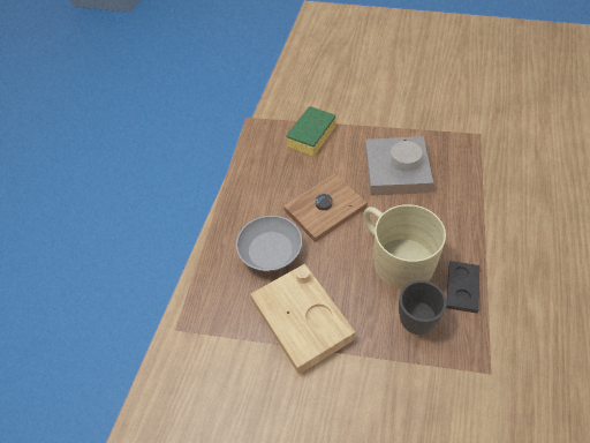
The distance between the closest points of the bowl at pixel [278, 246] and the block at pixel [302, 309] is 0.011 m.
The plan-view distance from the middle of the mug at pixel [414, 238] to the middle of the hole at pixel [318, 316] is 0.162 m.
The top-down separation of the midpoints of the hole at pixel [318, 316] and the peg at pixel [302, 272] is 0.065 m.
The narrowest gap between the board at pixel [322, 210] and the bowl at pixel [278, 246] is 0.019 m.
